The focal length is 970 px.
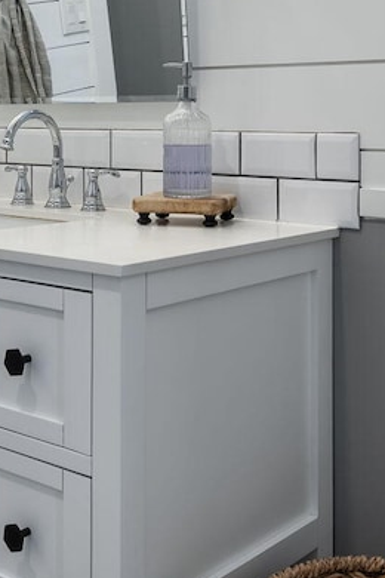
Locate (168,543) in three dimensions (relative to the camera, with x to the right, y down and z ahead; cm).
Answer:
(-3, 32, 133)

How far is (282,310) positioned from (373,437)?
0.27 meters

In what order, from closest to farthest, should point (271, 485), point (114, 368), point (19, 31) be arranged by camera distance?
point (114, 368) < point (271, 485) < point (19, 31)

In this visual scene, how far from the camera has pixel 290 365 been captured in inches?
61.3

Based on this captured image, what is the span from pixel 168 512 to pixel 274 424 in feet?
0.90

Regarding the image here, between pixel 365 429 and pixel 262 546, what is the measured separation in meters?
0.26

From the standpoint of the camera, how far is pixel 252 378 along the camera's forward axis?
1.46m

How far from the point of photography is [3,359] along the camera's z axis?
4.41 feet

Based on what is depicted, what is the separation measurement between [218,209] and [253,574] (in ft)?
1.80

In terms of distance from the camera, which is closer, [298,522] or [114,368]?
[114,368]

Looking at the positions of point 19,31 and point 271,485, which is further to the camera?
point 19,31

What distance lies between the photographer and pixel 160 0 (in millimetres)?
1738

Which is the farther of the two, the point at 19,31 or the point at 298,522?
the point at 19,31

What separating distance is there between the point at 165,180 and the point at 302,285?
1.01 feet

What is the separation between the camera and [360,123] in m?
1.56

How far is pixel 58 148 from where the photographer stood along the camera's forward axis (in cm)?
189

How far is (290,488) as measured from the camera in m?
1.59

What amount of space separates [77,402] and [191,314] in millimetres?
196

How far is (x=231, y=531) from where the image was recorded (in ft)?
4.78

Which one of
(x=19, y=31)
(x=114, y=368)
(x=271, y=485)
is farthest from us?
(x=19, y=31)

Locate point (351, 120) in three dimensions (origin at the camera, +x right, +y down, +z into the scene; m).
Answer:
(0.26, -0.27, 1.57)

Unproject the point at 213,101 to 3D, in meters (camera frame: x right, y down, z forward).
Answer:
(0.04, -0.34, 1.74)

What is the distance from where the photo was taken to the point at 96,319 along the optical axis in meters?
1.21
